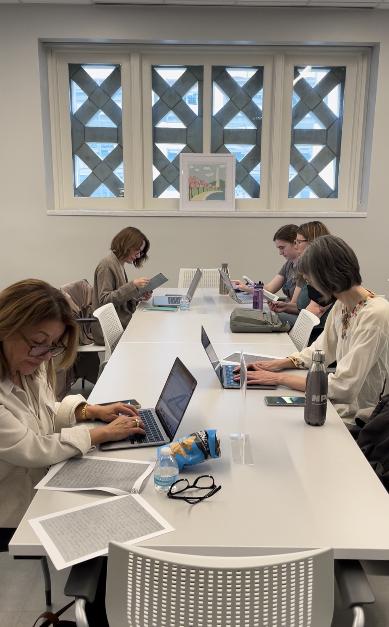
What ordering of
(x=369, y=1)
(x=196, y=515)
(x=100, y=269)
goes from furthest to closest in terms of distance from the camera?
(x=369, y=1)
(x=100, y=269)
(x=196, y=515)

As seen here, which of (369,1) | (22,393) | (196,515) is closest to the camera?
(196,515)

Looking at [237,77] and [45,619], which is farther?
[237,77]

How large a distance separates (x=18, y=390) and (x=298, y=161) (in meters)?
4.84

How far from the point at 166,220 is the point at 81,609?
4.71 metres

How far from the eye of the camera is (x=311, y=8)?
5.12m

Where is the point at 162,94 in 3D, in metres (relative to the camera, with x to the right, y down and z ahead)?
(-0.35, -2.37, 5.54)

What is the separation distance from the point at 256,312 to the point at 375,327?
132 centimetres

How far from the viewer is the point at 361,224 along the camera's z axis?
18.3 feet

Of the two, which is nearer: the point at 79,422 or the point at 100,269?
the point at 79,422

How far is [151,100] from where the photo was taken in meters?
5.51

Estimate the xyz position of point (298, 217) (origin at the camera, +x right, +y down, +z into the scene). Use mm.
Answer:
(1137, -1056, 5625)

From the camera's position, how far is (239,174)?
18.8ft

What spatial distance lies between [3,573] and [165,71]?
5030 millimetres

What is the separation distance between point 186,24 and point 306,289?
3168mm

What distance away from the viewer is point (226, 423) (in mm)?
1889

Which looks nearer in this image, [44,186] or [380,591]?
[380,591]

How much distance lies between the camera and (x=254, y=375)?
228 cm

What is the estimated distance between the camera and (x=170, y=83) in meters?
5.53

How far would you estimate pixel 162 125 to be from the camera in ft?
18.4

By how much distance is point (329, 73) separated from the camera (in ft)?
18.2

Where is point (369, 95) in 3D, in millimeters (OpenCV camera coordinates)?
(1874, -2332, 5488)

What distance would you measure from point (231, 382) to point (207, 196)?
3679mm
